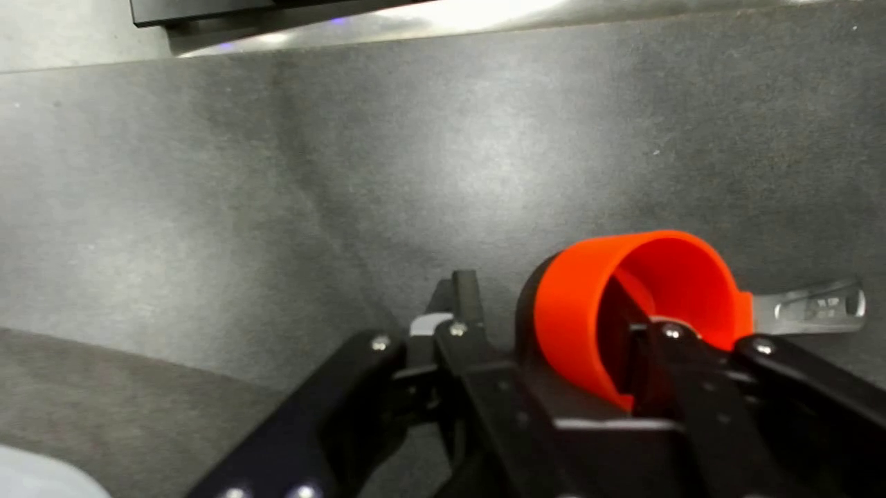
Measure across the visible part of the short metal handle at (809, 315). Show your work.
Physical size ≈ 1.7 cm
Edge pixels: (808, 286), (811, 333)
Apparent size = sqrt((811 - 808)^2 + (333 - 286)^2) = 47 px
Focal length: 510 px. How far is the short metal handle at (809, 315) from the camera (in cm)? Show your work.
Depth = focal length * physical size / apparent size = 510 * 1.7 / 47 = 18.4 cm
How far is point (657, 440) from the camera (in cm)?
9.1
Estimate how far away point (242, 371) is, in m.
0.168
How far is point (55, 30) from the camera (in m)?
0.972
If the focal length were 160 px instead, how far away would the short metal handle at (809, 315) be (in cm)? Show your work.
Depth = focal length * physical size / apparent size = 160 * 1.7 / 47 = 5.8 cm
